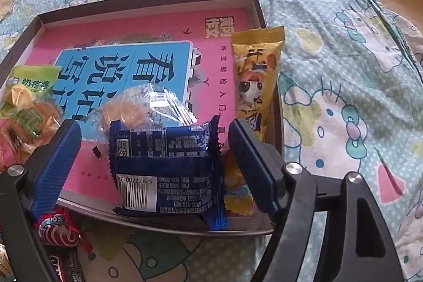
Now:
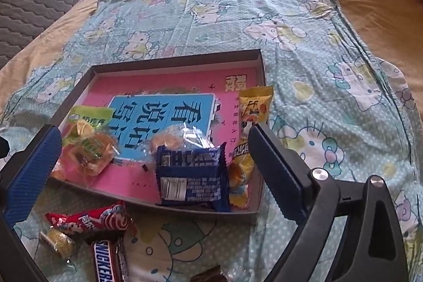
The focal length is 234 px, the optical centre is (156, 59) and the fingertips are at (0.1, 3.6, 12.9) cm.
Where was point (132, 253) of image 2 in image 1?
[90, 274]
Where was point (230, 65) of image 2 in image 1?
[210, 4]
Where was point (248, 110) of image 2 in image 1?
[249, 64]
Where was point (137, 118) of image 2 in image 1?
[88, 78]
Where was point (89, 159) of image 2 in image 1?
[24, 138]
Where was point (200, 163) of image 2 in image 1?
[177, 152]
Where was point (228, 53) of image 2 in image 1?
out of view
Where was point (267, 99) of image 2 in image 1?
[277, 46]
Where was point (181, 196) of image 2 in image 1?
[150, 205]
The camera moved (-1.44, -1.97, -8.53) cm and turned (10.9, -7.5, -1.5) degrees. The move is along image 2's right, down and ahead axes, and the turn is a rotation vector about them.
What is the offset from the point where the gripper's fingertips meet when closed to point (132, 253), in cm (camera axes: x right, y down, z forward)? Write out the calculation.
Match in image 1: (90, 274)
Lens distortion: too large to triangulate
Depth ≈ 16.8 cm
Right of the camera ≈ -2.3 cm
Down from the camera ≈ 18.7 cm
From the fingertips = (right, down, depth) − fingertips = (-2.3, 18.7, 16.8) − (0.1, 3.6, 12.9) = (-2.4, 15.1, 3.9) cm
Between the fingers? no
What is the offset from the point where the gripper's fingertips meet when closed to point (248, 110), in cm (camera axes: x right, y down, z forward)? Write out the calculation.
Match in image 1: (249, 64)
Lens distortion: too large to triangulate
Depth ≈ 21.0 cm
Right of the camera ≈ 8.9 cm
Down from the camera ≈ 4.9 cm
From the fingertips = (right, down, depth) − fingertips = (8.9, 4.9, 21.0) − (0.1, 3.6, 12.9) = (8.8, 1.3, 8.1) cm
Between the fingers? no
